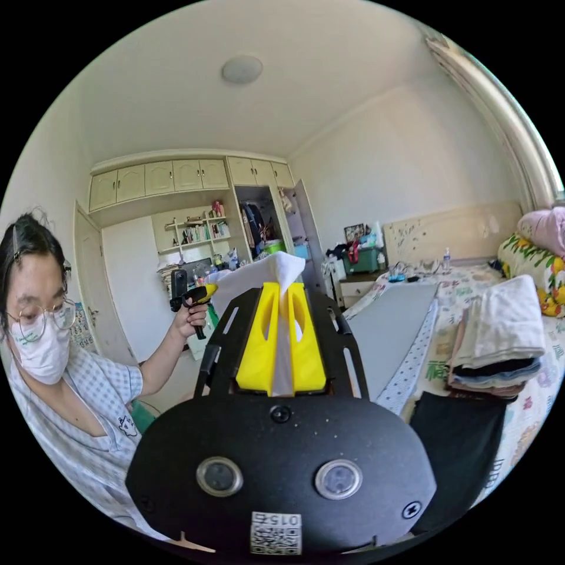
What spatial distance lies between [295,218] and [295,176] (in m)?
1.289

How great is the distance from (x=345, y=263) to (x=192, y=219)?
12.759 ft

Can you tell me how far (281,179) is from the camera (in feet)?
13.828

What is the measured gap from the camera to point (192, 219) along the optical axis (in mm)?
3716

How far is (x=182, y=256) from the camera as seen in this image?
12.034ft

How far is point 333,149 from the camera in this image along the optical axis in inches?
124.46

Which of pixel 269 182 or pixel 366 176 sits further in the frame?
pixel 269 182

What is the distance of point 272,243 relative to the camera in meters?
4.177

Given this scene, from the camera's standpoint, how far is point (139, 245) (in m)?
3.099

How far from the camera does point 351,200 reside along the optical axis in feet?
11.120

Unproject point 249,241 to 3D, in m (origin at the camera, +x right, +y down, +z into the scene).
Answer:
(-0.826, -1.116, 3.777)

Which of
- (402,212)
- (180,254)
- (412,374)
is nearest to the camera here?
(412,374)

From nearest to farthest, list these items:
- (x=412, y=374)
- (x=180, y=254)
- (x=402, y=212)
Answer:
(x=412, y=374) < (x=402, y=212) < (x=180, y=254)

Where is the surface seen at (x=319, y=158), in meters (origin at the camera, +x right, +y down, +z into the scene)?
(0.880, -3.392, 3.557)

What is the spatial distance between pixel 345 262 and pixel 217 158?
163.01 inches

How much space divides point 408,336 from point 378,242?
8.390 ft

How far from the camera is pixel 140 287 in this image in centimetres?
310.2

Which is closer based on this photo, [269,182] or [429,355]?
[429,355]

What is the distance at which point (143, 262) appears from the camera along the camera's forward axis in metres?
3.155

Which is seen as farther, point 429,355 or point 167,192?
point 167,192

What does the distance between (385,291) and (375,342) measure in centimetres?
126.3

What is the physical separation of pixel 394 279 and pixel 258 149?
4607mm

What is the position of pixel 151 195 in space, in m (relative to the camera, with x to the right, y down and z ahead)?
(-2.893, -2.027, 2.624)
